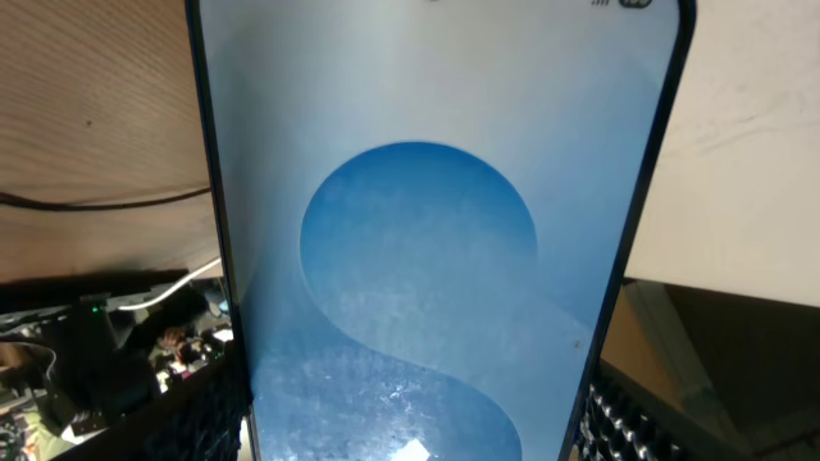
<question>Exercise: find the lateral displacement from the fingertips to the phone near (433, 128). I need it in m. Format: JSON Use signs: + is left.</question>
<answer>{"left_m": -0.004}</answer>
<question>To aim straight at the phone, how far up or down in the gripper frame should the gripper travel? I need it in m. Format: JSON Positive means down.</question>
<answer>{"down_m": -0.057}</answer>
